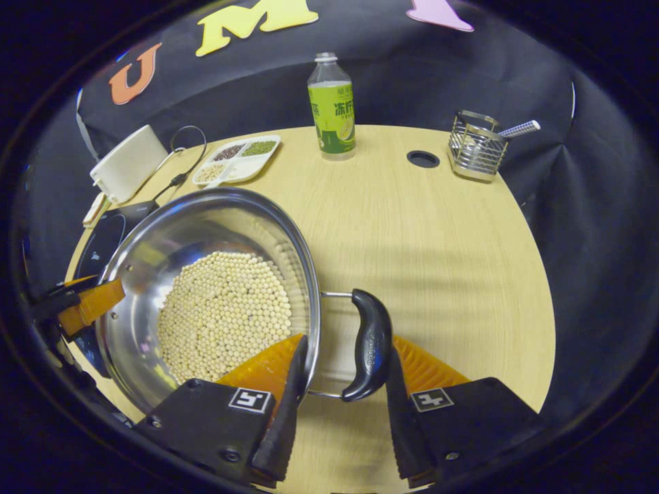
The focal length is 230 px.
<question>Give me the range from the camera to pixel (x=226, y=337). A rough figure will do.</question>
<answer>about 184 millimetres</answer>
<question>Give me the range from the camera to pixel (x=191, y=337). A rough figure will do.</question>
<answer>about 185 millimetres</answer>
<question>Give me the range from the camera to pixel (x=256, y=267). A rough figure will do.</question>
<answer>about 226 millimetres</answer>
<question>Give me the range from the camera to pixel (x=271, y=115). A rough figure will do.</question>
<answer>about 507 millimetres</answer>
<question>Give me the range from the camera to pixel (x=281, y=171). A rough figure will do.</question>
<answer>about 344 millimetres</answer>
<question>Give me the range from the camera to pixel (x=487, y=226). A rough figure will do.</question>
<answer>about 231 millimetres</answer>
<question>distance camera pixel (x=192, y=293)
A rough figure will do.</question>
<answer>about 216 millimetres</answer>
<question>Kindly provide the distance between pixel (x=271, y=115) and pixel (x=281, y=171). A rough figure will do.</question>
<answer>about 337 millimetres</answer>
